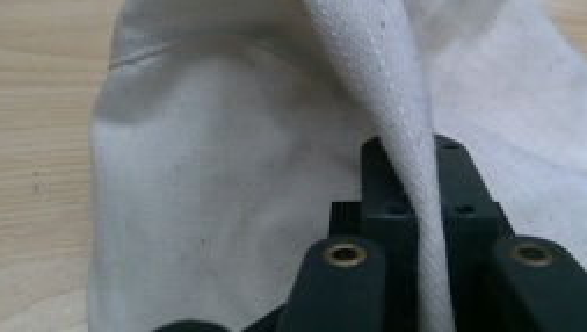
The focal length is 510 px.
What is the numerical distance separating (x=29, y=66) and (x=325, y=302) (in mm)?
190

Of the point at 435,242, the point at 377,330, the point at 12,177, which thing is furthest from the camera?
the point at 12,177

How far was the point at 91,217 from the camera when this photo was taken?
0.183 m

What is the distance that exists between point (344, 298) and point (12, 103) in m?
0.182

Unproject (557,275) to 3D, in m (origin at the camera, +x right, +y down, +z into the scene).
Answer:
(0.036, 0.015, 0.064)

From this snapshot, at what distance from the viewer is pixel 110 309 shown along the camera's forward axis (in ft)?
0.537

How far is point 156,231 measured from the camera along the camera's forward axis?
170 millimetres

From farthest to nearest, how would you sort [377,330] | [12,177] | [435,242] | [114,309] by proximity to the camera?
1. [12,177]
2. [114,309]
3. [435,242]
4. [377,330]

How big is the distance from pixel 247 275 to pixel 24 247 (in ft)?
0.244

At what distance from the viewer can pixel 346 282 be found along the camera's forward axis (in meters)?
0.068

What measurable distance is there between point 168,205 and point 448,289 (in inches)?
4.43

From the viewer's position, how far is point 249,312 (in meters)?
0.166

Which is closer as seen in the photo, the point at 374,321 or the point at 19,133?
the point at 374,321

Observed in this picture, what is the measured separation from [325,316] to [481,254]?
3.1cm

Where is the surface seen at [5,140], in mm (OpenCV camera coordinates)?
(-103, -10, 196)

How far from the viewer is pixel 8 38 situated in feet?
0.710

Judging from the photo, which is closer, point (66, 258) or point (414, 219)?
point (414, 219)

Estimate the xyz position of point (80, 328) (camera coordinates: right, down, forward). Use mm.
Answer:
(-65, 50, 167)

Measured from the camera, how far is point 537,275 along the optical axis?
6.5cm

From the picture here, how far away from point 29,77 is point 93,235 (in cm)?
7.4

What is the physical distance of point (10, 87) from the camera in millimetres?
207

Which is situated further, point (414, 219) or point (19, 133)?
point (19, 133)

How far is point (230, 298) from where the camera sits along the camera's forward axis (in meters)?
0.167
